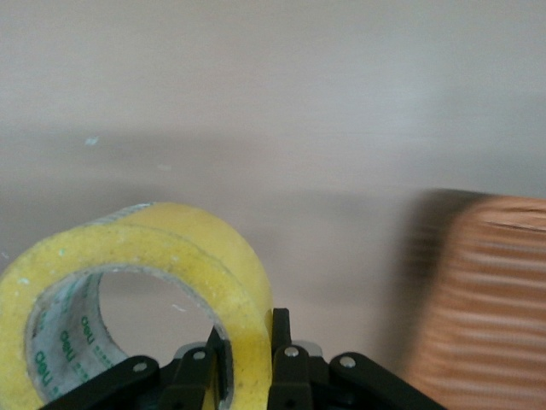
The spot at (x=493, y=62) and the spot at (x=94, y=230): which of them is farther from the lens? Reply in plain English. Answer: It's the spot at (x=493, y=62).
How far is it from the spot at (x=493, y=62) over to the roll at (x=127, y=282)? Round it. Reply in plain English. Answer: Approximately 39 centimeters.
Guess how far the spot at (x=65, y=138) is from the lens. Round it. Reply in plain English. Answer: Roughly 29 centimeters from the viewpoint.
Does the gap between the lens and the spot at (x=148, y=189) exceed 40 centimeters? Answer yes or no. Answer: no
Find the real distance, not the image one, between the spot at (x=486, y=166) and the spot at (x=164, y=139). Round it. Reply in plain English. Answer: roughly 30 centimeters
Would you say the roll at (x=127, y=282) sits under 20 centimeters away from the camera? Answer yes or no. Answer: no
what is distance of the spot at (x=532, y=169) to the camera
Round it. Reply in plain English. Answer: Roughly 31 centimeters from the viewpoint.
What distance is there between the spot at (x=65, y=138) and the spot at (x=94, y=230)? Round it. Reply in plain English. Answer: roughly 22 centimeters
